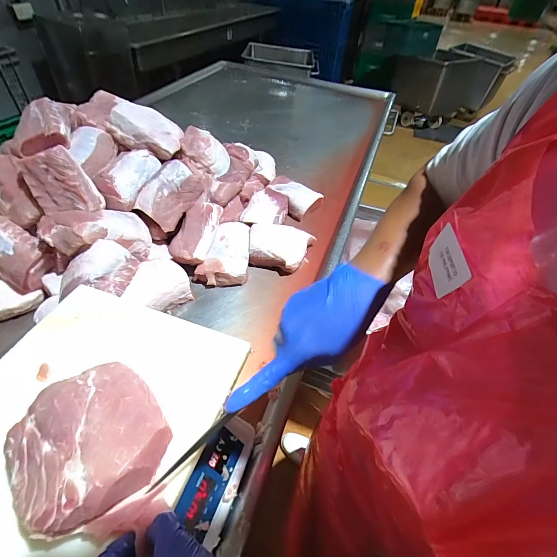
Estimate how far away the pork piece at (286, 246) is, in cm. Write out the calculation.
Endpoints: (249, 240), (315, 240)
Real size ≈ 17.8 cm
Apparent size = 315 − 249 = 66 px
Focal length ≈ 310 px
Distance = focal length × real size ÷ apparent size = 310 × 17.8 ÷ 66 = 83.6 cm
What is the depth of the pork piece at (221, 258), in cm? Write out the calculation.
Endpoints: (223, 223), (223, 287)
Real size ≈ 16.5 cm
Apparent size = 287 − 223 = 64 px
Distance = focal length × real size ÷ apparent size = 310 × 16.5 ÷ 64 = 79.9 cm
